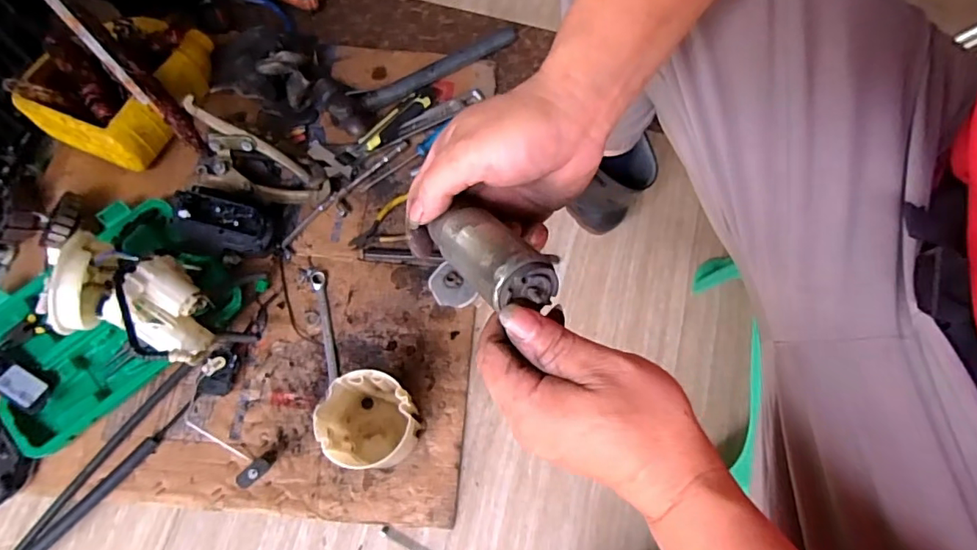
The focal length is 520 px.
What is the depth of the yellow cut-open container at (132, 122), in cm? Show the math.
Edges: (162, 20), (66, 144)
Real size ≈ 22.1 cm
Size in the image = √((162 − 66)² + (144 − 20)²) = 157 px
Distance = focal length × real size / size in the image = 520 × 22.1 / 157 = 73.2 cm
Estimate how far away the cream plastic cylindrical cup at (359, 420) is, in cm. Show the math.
Edges: (312, 424), (421, 424)
Real size ≈ 12.6 cm
Size in the image = 421 − 312 = 109 px
Distance = focal length × real size / size in the image = 520 × 12.6 / 109 = 60.1 cm
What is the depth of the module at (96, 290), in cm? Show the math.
Edges: (45, 285), (216, 336)
Real size ≈ 20.7 cm
Size in the image = √((216 − 45)² + (336 − 285)²) = 178 px
Distance = focal length × real size / size in the image = 520 × 20.7 / 178 = 60.5 cm
